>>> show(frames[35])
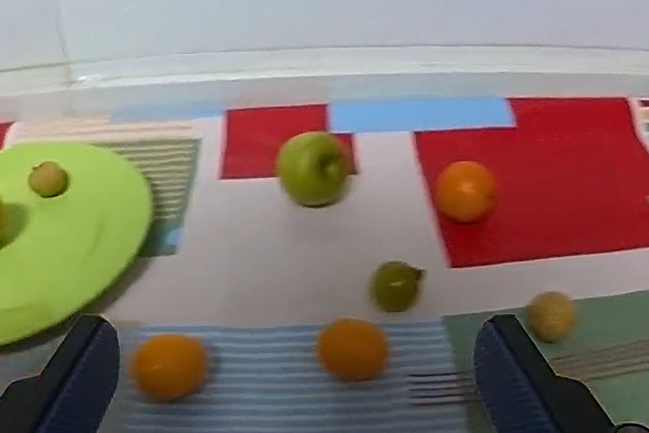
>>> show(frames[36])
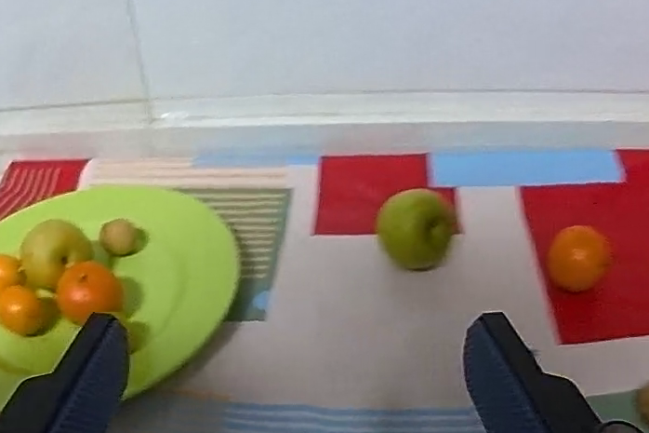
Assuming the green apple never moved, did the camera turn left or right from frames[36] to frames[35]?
Right.
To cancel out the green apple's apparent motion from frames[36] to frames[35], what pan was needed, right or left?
Left.
